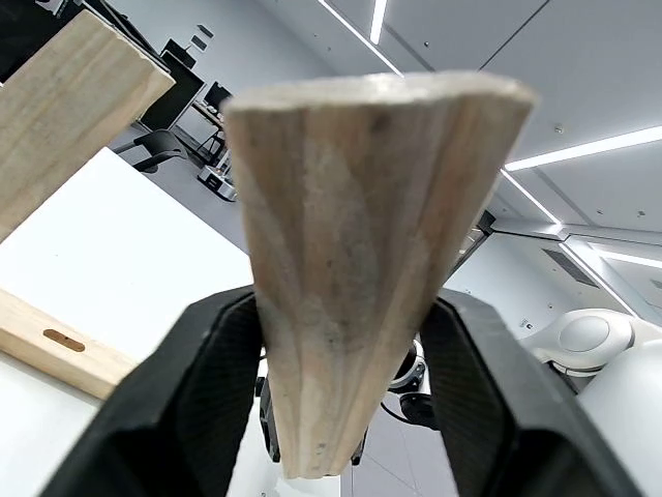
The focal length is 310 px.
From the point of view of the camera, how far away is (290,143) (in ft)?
0.177

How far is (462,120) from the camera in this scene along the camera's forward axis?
0.052 metres

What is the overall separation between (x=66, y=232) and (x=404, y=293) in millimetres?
475

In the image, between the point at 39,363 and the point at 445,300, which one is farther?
the point at 39,363

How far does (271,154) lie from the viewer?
56mm

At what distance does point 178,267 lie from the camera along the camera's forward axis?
1.627 feet

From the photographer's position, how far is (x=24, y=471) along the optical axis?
0.181 metres

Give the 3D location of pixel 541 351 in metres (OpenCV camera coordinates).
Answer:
(0.203, 0.081, 0.313)

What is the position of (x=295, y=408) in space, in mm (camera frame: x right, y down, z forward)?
(-14, 44, 100)

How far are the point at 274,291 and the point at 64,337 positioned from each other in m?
0.298

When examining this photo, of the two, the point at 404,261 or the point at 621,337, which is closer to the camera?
the point at 404,261

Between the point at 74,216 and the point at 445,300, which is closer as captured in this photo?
the point at 445,300

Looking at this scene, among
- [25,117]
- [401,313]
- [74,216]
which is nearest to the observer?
[401,313]

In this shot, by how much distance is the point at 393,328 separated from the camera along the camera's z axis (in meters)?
0.077

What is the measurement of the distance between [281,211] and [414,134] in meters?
0.028

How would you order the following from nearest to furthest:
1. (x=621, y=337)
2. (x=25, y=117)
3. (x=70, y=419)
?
(x=25, y=117) → (x=70, y=419) → (x=621, y=337)

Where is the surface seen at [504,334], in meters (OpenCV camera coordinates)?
(0.034, 0.013, 0.063)

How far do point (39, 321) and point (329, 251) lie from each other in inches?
12.65

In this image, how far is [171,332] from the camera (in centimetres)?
6.5

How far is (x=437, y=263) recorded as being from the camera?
0.069 m

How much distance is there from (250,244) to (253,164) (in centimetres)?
1.8

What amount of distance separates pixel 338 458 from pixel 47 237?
424mm

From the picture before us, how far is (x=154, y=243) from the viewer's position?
0.502 metres
